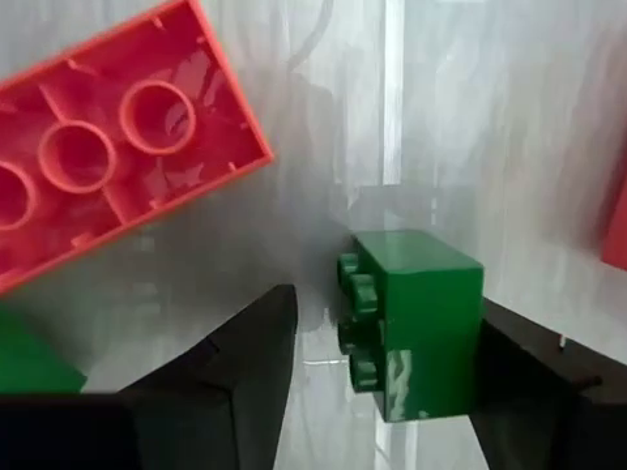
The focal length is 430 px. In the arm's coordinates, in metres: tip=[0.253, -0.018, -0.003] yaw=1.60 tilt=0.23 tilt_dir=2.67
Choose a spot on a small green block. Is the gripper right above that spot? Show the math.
Small green block: pixel (410, 320)
Where the gripper would land: (362, 307)
Offset right in the picture ≈ 0.003 m
Offset up in the picture ≈ 0.008 m, ignoring height (the point only appears below the landing spot because of the viewpoint)
Picture right, in the arm's axes = (cos(yaw), sin(yaw)) = (cos(1.60), sin(1.60)) = (-0.029, 1.000)
Picture up, in the arm's axes = (-sin(yaw), cos(yaw)) = (-1.000, -0.029)
Move = offset right × picture right + offset up × picture up = 0.003 × (-0.029, 1.000) + 0.008 × (-1.000, -0.029) = (-0.008, 0.003) m
Target = tip + move = (0.253, -0.018) + (-0.008, 0.003) = (0.245, -0.015) m
Distance to move = √((-0.008)² + 0.003²) = 0.009 m
Lined up (within 0.02 m)? 0.009 < 0.02, so yes
